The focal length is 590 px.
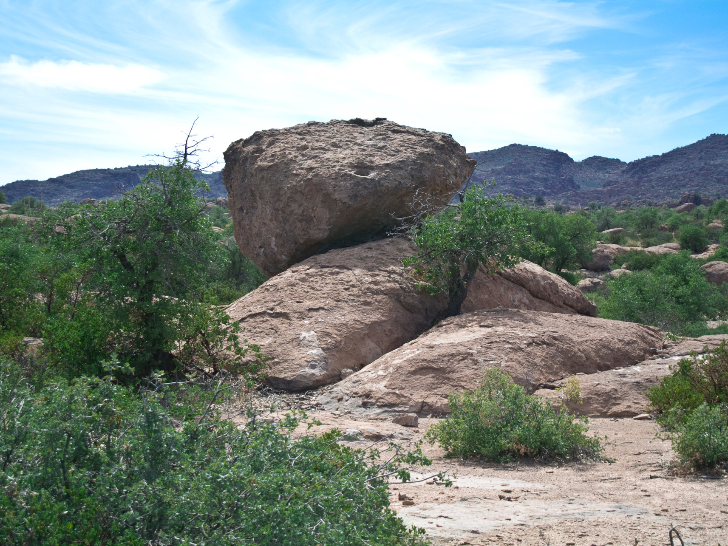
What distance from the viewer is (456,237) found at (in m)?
8.90

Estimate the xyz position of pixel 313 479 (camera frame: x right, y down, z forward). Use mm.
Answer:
(-218, 890, 2550)

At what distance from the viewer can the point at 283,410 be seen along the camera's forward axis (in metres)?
6.53

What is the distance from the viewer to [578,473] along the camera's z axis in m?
4.53

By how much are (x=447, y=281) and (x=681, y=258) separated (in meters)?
18.4

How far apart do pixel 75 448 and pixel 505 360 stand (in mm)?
5483

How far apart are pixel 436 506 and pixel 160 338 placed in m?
4.50

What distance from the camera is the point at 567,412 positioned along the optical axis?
612 centimetres

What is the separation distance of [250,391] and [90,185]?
70370mm

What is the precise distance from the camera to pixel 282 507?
2.17 m

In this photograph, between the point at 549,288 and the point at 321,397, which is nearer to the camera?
the point at 321,397

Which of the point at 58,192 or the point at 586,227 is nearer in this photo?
the point at 586,227

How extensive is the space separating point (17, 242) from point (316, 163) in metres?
8.12

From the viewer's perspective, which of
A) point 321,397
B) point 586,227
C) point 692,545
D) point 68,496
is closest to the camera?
point 68,496

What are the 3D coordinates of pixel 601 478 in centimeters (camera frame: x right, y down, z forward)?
(174, 151, 437)

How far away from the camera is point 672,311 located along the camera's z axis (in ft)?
52.3

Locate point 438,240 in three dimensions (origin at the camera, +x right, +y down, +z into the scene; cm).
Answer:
(110, -48, 879)

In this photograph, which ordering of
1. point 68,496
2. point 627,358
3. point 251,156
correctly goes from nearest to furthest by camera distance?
point 68,496, point 627,358, point 251,156

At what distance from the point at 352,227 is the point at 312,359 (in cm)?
317

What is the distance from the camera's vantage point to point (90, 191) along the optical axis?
67.1m

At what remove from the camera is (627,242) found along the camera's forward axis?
112ft

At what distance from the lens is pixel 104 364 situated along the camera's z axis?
2.61m
